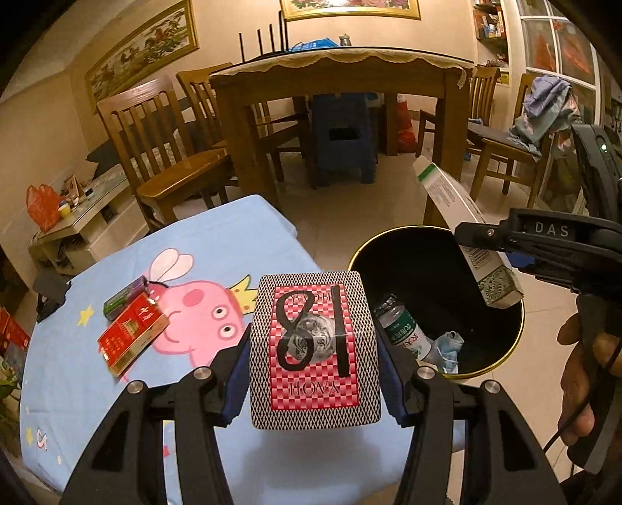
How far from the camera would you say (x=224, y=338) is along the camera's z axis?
0.21 metres

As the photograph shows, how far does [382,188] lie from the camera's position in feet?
4.48

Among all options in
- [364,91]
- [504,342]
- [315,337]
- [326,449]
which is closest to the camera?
[315,337]

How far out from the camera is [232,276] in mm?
271

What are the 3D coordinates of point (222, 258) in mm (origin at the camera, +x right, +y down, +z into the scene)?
(-116, -12, 296)

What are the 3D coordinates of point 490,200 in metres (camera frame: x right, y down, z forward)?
(1.129, -0.429, 1.153)

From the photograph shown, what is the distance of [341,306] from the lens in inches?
4.28

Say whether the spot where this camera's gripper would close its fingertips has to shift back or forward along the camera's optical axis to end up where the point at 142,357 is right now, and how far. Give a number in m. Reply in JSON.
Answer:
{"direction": "forward", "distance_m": 0.063}

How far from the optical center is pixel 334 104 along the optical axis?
108.9 cm

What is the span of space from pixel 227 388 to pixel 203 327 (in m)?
0.17

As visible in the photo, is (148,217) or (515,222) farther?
(148,217)

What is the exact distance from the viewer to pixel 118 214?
108.4 centimetres

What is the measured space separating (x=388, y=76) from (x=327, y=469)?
32.23 inches

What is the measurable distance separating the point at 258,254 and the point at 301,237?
2.693ft

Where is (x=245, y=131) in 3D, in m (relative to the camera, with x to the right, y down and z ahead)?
(-0.223, -0.459, 0.683)

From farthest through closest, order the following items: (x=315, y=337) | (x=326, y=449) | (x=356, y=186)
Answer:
(x=356, y=186)
(x=326, y=449)
(x=315, y=337)

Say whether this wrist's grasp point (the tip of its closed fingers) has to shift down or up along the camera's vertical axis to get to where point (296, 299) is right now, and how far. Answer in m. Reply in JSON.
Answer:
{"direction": "up", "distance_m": 0.020}

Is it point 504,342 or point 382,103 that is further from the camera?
point 382,103

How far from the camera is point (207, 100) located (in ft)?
3.34

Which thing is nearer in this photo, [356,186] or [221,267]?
[221,267]

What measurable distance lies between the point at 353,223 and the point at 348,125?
1.954ft

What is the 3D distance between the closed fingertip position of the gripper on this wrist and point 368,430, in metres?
0.09

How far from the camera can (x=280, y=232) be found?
32.2cm

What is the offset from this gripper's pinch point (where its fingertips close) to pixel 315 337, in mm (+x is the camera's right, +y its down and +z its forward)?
(2, -6, -33)

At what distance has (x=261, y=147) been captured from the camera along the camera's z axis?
810 mm

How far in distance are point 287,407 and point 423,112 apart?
1970 mm

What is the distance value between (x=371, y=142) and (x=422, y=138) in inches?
28.69
